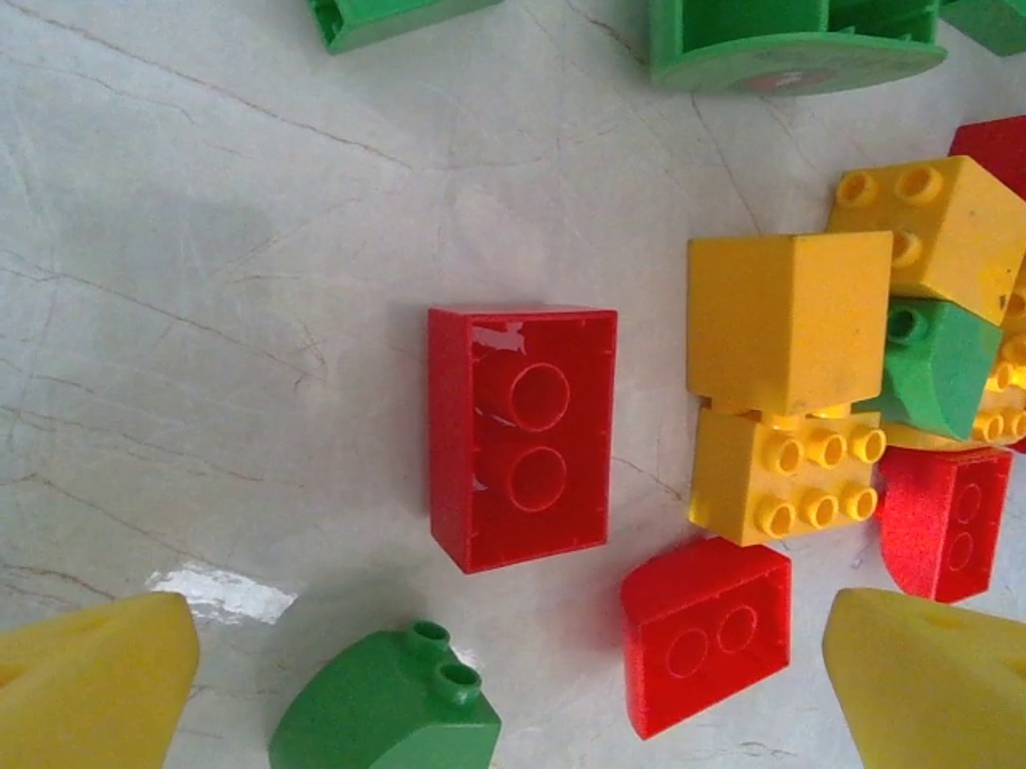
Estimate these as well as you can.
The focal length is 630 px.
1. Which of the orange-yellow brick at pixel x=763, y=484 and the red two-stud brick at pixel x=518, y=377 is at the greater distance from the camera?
The orange-yellow brick
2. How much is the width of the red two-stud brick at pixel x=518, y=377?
Roughly 0.035 metres
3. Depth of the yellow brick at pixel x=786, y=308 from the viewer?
Roughly 0.131 metres
